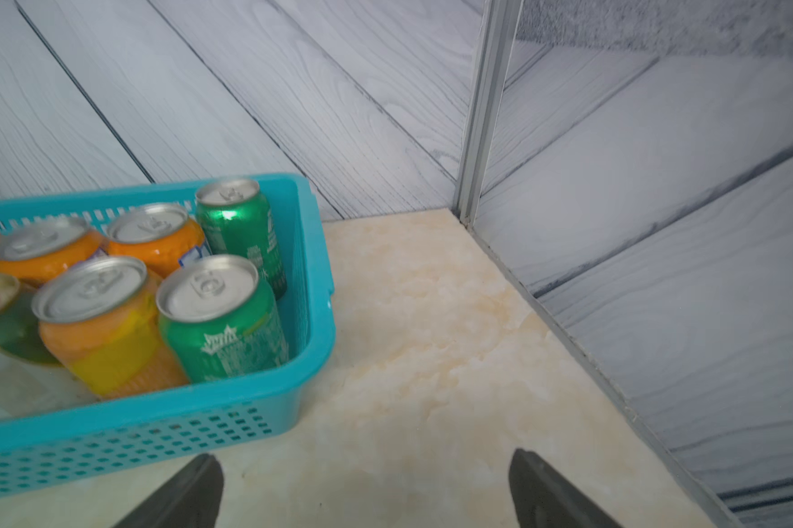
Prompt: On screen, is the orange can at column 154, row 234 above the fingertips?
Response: yes

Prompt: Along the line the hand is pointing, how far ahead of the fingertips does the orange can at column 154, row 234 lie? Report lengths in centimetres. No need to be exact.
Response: 14 centimetres

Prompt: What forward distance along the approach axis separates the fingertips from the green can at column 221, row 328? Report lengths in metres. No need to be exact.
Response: 0.07 metres

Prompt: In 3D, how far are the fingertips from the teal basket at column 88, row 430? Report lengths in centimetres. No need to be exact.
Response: 12 centimetres

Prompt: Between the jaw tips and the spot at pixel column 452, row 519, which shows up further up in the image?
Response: the jaw tips

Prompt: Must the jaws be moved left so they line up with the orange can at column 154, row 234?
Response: yes

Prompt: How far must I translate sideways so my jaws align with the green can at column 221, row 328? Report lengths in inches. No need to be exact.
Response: 3 inches to the left

